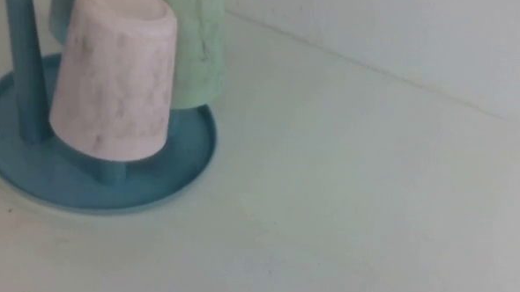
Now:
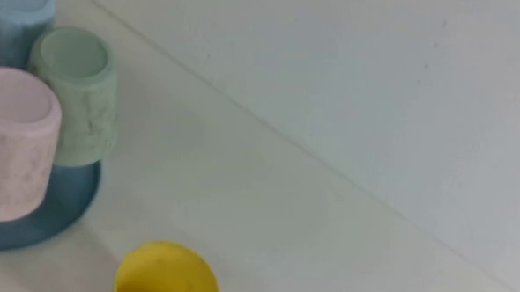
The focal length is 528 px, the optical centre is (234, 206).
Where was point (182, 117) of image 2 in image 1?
[284, 77]
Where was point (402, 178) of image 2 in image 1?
out of view
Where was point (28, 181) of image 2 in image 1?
[151, 102]
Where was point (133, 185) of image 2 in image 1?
[248, 142]
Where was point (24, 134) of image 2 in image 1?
[143, 32]
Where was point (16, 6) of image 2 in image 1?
out of view
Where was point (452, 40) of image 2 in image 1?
out of view
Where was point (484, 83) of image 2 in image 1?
out of view
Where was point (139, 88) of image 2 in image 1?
[235, 56]
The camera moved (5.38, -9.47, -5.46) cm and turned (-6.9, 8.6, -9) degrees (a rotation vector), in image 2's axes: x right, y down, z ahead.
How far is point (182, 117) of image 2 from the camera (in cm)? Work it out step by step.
Match in image 1: (284, 77)
Lens distortion: small
Without the rotation = (284, 77) rotated by (6.9, -8.6, 9) degrees = (230, 12)
Shift in y = 12 - 117 = -105 px
Pixels from centre = 12 - 206 = -194 px
Depth = (focal length * move down - pixels from centre * move ahead) / shift = (528 * (-9.47) - (-194) * (-5.46)) / (-105) = (-5000.16 - 1059.24) / (-105) = -6059.4 / (-105) = 57.7 cm
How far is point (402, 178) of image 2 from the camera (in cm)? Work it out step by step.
Match in image 1: out of view, so can't triangulate
Depth ≈ 60.7 cm
